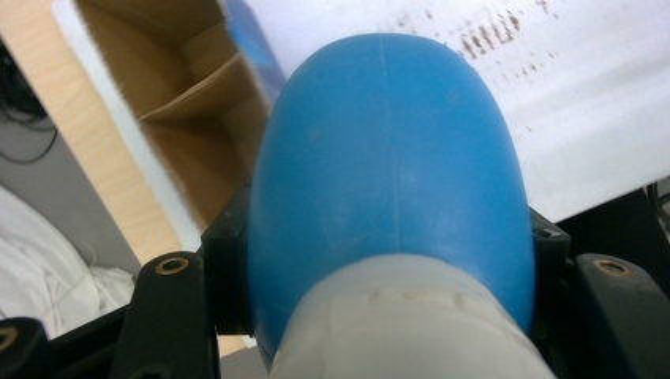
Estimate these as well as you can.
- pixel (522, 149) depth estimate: 40.6 centimeters
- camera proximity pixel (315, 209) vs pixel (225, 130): pixel (315, 209)
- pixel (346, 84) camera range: 7.4 centimeters
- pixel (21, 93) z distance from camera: 115.0 centimeters
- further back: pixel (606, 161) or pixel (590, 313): pixel (606, 161)
